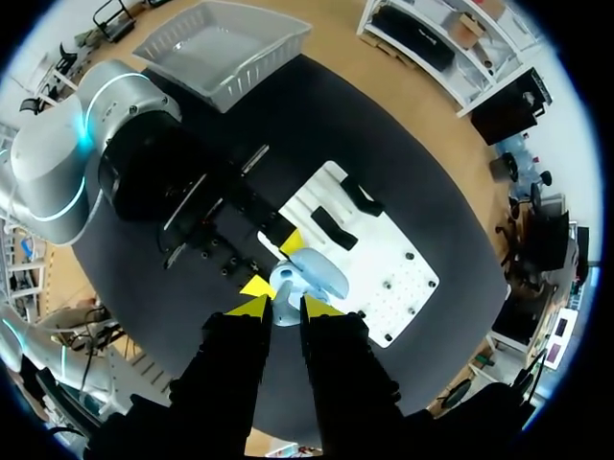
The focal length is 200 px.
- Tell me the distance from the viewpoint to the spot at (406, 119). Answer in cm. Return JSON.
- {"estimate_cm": 108.9}
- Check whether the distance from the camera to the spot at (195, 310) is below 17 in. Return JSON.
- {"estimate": true}
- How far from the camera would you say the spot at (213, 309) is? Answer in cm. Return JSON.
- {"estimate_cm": 27.6}
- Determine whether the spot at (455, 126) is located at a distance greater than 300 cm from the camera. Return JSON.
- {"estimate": false}
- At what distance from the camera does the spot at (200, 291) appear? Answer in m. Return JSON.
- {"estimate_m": 0.276}
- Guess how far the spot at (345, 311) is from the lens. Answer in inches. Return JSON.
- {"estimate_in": 11.1}
